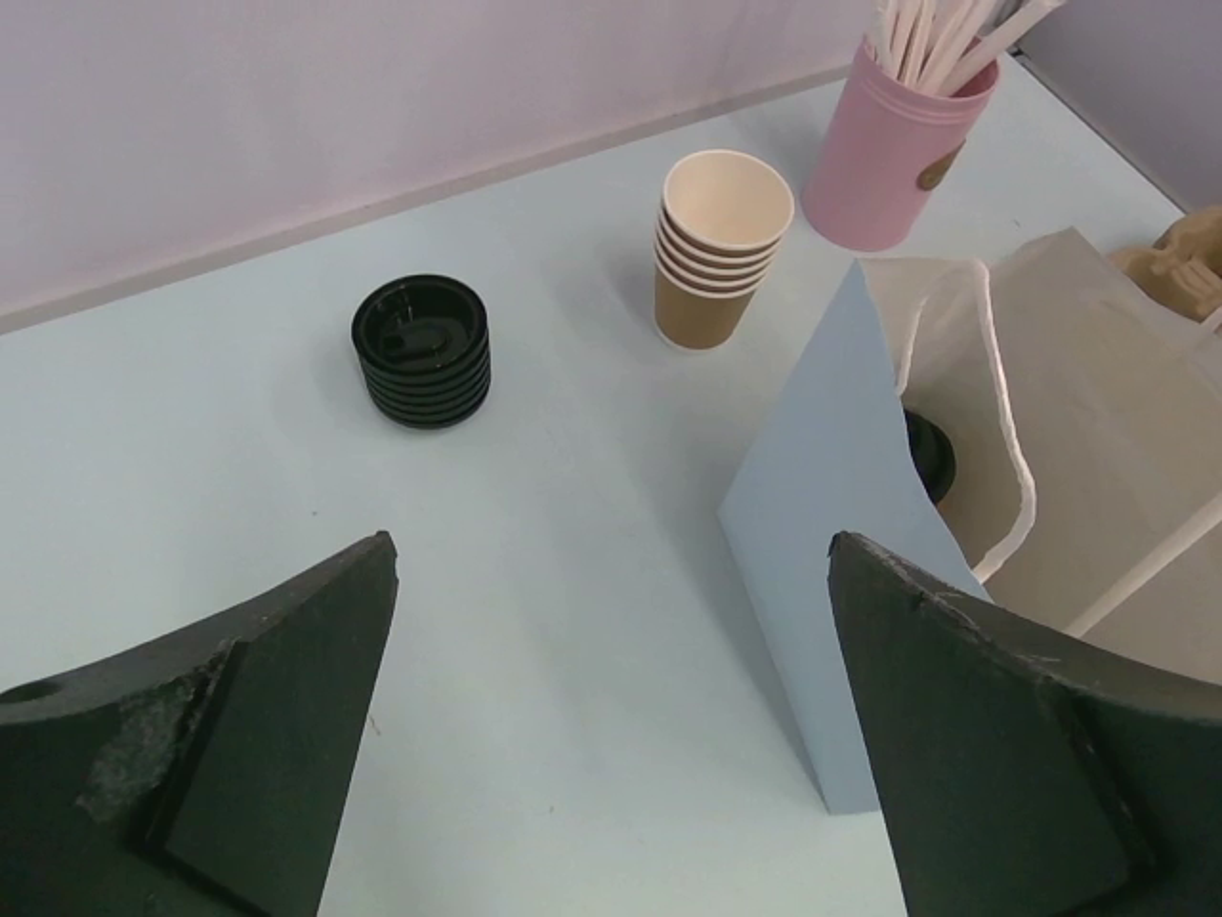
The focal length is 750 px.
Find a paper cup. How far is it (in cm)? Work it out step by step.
Location: (728, 201)
Endpoints: (668, 174), (783, 231)
Size in pixels = √((783 − 668)² + (231 − 174)²) = 128 px
Actual size ≈ 8.6 cm
Distance from the camera = focal length × actual size / size in pixels = 750 × 8.6 / 128 = 50.4 cm
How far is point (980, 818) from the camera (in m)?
0.089
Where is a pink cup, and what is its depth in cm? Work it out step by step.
Location: (892, 142)
Endpoints: (832, 121), (948, 166)
Size in pixels = √((948 − 832)² + (166 − 121)²) = 124 px
Actual size ≈ 9.9 cm
Distance from the camera = focal length × actual size / size in pixels = 750 × 9.9 / 124 = 59.9 cm
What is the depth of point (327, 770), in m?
0.115
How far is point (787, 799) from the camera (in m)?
0.453
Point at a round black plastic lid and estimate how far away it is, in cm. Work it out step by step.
Location: (417, 323)
Endpoints: (352, 325), (485, 325)
Size in pixels = 485 − 352 = 133 px
Actual size ≈ 8.8 cm
Distance from the camera = focal length × actual size / size in pixels = 750 × 8.8 / 133 = 49.6 cm
